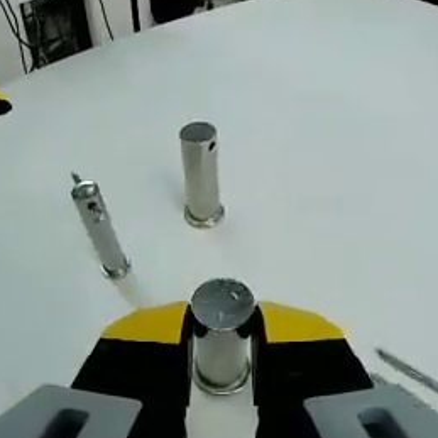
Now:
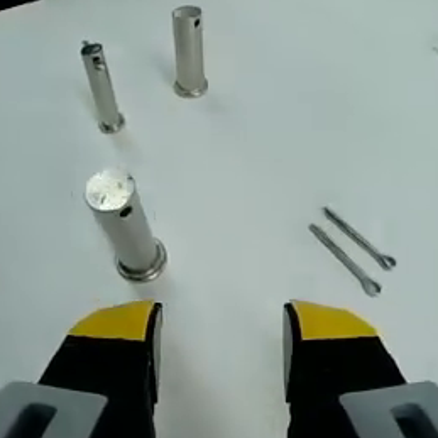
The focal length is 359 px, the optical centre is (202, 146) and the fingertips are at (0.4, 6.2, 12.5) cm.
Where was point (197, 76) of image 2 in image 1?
[211, 203]
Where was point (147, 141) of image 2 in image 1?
[162, 288]
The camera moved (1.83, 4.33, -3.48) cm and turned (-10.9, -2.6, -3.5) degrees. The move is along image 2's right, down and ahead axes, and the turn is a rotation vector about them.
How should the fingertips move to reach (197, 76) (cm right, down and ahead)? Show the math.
In image 1: (211, 203)
Lens distortion: small
Without the rotation = (211, 203) rotated by (10.9, 2.6, 3.5) degrees = (226, 135)
Shift in y = 135 - 76 = 59 px
Pixels from centre = 135 - 146 = -11 px
Depth = (focal length * move down - pixels from centre * move ahead) / shift = (359 * 4.33 - (-11) * (-3.48)) / 59 = (1554.47 - 38.28) / 59 = 1516.19 / 59 = 25.7 cm
Right of the camera = (x - centre x) * depth / focal length = (197 - 202) * 25.7 / 359 = -0.4 cm
Down from the camera = (y - centre y) * depth / focal length = (76 - 146) * 25.7 / 359 = -5.0 cm
From the fingertips = (right, down, depth) - fingertips = (-0.4, -5.0, 25.7) - (0.4, 6.2, 12.5) = (-0.8, -11.2, 13.2) cm
Between the fingers? no
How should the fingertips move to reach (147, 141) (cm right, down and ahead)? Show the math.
In image 1: (162, 288)
Lens distortion: too large to triangulate
Depth by eye ≈ 23.2 cm
Right of the camera = (x - centre x) * depth / focal length = (147 - 202) * 23.2 / 359 = -3.6 cm
Down from the camera = (y - centre y) * depth / focal length = (141 - 146) * 23.2 / 359 = -0.3 cm
From the fingertips = (right, down, depth) - fingertips = (-3.6, -0.3, 23.2) - (0.4, 6.2, 12.5) = (-4.0, -6.5, 10.7) cm
Between the fingers? no
